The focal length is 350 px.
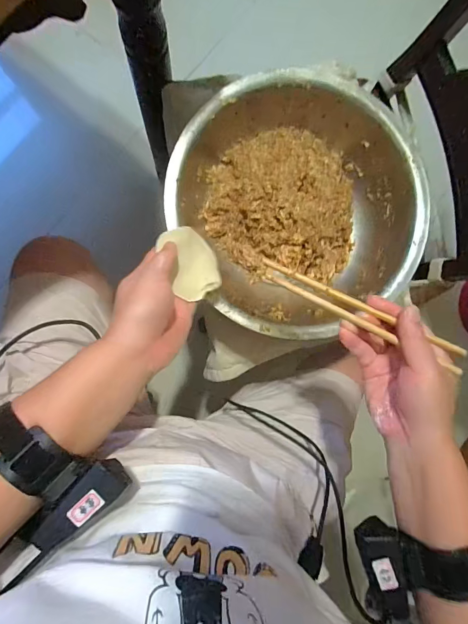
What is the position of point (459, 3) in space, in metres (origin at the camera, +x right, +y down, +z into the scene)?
(0.301, -0.413, 0.466)

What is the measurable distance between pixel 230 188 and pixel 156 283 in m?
0.258

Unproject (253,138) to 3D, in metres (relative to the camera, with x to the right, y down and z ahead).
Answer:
(0.028, -0.257, 0.519)

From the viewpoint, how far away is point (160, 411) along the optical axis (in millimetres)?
957

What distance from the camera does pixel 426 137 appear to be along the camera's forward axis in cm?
57.6

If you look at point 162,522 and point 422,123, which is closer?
point 162,522

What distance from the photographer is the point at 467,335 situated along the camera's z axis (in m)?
1.041

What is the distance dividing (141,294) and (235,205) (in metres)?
0.268

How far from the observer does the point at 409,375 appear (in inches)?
11.74

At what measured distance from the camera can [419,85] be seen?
0.564m

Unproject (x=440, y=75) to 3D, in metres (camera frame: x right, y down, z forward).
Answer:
(0.309, -0.353, 0.522)

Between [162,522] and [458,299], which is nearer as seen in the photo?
[162,522]

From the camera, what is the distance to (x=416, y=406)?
295 millimetres

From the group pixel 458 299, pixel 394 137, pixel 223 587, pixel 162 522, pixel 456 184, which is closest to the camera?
pixel 223 587

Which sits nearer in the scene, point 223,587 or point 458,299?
point 223,587

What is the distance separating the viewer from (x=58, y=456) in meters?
0.257

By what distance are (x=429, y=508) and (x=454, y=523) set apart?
19 mm

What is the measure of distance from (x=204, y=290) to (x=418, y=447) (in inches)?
9.75

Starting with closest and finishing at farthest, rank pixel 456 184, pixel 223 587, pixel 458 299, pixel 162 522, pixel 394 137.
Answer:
pixel 223 587 → pixel 162 522 → pixel 394 137 → pixel 456 184 → pixel 458 299

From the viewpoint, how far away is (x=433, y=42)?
1.675 ft

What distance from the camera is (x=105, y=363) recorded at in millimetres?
275

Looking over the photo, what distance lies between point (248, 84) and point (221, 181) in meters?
0.123

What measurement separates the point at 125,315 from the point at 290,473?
0.316 metres
